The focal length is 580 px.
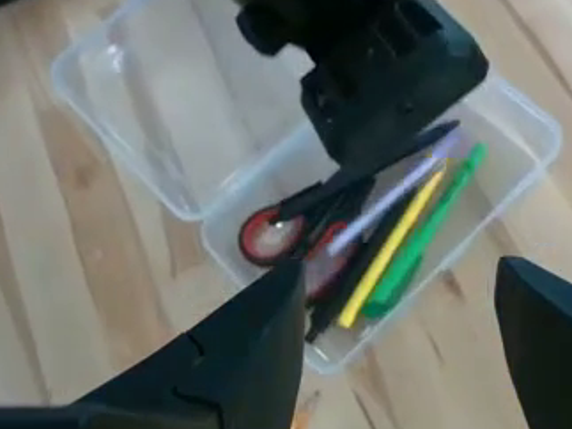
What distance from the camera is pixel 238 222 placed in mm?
398

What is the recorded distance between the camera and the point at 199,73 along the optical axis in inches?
17.44

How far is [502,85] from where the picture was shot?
390 mm

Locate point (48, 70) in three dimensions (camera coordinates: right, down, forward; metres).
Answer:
(-0.184, -0.113, 0.472)

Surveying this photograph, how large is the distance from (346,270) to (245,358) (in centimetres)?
29.8

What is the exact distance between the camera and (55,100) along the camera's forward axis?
46.1 cm

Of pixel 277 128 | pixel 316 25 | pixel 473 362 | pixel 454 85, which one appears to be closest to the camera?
pixel 454 85

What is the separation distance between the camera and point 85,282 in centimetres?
40.8

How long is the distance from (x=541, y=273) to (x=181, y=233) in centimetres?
33.1

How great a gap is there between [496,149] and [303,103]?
23.3 centimetres

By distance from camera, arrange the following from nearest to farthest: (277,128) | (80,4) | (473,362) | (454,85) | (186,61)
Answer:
(454,85) → (473,362) → (277,128) → (186,61) → (80,4)

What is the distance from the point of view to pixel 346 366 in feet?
1.16

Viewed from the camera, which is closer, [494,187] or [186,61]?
[494,187]

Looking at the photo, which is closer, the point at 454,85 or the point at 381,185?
the point at 454,85

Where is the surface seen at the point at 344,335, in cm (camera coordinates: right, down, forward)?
(3.7, 7.5, 36.0)

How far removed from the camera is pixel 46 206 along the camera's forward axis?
432 mm

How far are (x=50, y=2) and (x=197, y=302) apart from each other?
28.9 cm

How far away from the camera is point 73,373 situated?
1.277 feet

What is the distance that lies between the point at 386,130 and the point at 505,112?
0.24m

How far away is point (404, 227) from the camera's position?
36.1 cm

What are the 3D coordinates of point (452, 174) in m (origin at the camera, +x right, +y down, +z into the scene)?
(0.112, -0.027, 0.376)

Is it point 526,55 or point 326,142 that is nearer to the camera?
point 326,142

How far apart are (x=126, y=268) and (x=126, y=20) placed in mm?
204
